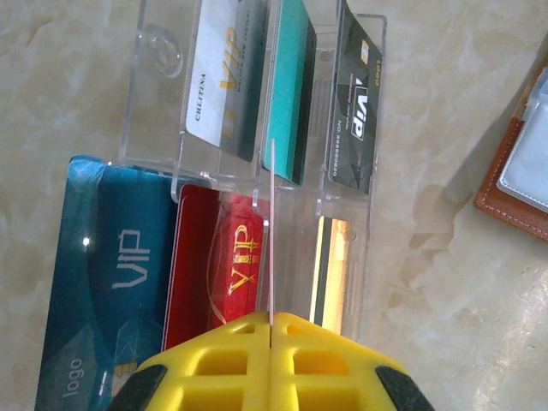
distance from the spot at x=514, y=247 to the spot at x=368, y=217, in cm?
8.0
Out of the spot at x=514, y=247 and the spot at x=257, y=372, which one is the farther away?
spot at x=514, y=247
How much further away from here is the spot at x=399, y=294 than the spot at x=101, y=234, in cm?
8.1
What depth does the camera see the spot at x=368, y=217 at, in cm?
19.7
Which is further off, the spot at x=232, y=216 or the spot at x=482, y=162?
spot at x=482, y=162
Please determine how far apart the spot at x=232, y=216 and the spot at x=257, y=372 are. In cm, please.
8.3
